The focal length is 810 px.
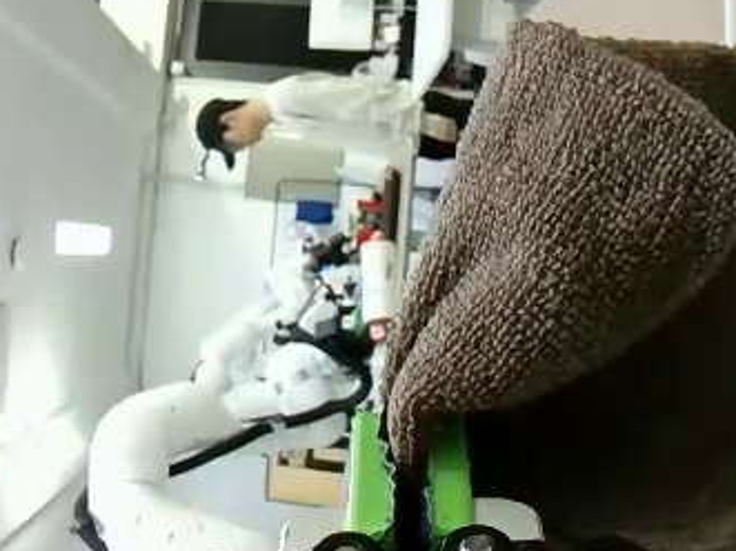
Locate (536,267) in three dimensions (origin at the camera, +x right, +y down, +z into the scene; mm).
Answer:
(24, -1, 116)

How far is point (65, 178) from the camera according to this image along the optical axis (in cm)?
425.8

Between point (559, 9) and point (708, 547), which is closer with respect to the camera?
point (708, 547)

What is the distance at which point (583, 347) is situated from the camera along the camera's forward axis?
116mm

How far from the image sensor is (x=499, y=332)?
0.384ft

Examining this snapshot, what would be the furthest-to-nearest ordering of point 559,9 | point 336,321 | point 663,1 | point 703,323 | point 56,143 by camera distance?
point 56,143
point 336,321
point 559,9
point 663,1
point 703,323

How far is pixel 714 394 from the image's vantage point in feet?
0.462

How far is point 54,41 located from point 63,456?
2391mm

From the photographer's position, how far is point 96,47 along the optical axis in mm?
4595

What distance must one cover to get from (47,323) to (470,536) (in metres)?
4.403

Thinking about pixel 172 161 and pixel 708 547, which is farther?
pixel 172 161

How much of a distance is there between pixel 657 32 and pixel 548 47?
53.4 cm

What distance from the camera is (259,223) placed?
228.59 inches

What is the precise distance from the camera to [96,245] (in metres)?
4.884

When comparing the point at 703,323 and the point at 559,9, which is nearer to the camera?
the point at 703,323

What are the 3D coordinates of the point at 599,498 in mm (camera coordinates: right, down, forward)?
(44, 42, 146)

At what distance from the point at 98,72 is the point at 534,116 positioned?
5008mm

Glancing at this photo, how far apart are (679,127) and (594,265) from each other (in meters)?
0.023

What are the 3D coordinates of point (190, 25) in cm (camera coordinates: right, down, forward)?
(-133.7, -192.1, 591.6)

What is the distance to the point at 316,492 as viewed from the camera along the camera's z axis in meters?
3.453

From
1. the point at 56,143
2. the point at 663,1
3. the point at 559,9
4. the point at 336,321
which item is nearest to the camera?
the point at 663,1

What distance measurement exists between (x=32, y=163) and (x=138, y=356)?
92.43 inches

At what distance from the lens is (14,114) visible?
3.528m
